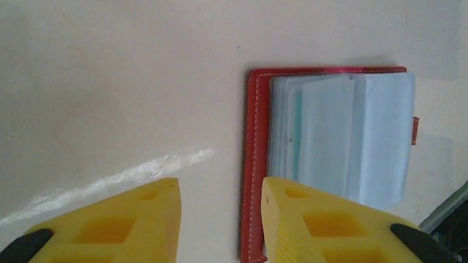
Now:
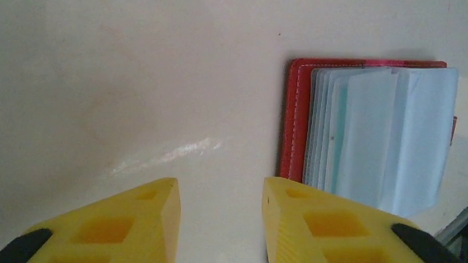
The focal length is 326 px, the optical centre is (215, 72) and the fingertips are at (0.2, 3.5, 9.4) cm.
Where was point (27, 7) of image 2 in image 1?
[5, 30]
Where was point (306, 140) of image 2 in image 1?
[267, 143]
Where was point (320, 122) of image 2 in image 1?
[279, 126]
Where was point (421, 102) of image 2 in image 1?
[379, 105]
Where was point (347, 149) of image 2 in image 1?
[307, 150]
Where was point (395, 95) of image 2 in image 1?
[354, 99]
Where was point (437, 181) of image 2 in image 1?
[402, 179]
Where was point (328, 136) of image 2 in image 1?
[287, 139]
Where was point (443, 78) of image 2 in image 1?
[400, 82]
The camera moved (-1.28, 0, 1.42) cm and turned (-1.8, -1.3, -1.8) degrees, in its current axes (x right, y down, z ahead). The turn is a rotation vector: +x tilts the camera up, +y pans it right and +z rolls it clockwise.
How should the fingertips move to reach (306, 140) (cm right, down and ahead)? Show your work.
Same point in image 1: (267, 143)
Lens distortion: small
Without the rotation = (267, 143) rotated by (1.8, 1.3, 1.8) degrees = (272, 134)
Disparity in x = 272 − 306 = -34 px
Pixels from centre = 272 − 215 = 57 px
Depth = (focal length × move right − pixels from centre × move ahead) ÷ disparity = (326 × (-1.28) − 57 × 1.42) ÷ (-34) = (-417.28 − 80.94) ÷ (-34) = -498.22 ÷ (-34) = 14.7 cm
Right of the camera = (x − centre x) × depth ÷ focal length = (306 − 215) × 14.7 ÷ 326 = 4.1 cm
Down from the camera = (y − centre y) × depth ÷ focal length = (140 − 72) × 14.7 ÷ 326 = 3.1 cm
Offset = (right, down, depth) − fingertips = (4.1, 3.1, 14.7) − (0.2, 3.5, 9.4) = (3.9, -0.4, 5.3) cm
Between the fingers? no
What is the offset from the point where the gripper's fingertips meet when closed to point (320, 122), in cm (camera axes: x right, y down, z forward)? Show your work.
Same point in image 1: (279, 126)
Lens distortion: small
Without the rotation = (279, 126) rotated by (1.8, 1.3, 1.8) degrees = (285, 118)
Disparity in x = 285 − 320 = -35 px
Pixels from centre = 285 − 215 = 70 px
Depth = (focal length × move right − pixels from centre × move ahead) ÷ disparity = (326 × (-1.28) − 70 × 1.42) ÷ (-35) = (-417.28 − 99.4) ÷ (-35) = -516.68 ÷ (-35) = 14.8 cm
Right of the camera = (x − centre x) × depth ÷ focal length = (320 − 215) × 14.8 ÷ 326 = 4.8 cm
Down from the camera = (y − centre y) × depth ÷ focal length = (122 − 72) × 14.8 ÷ 326 = 2.3 cm
Offset = (right, down, depth) − fingertips = (4.8, 2.3, 14.8) − (0.2, 3.5, 9.4) = (4.6, -1.2, 5.4) cm
Between the fingers? no
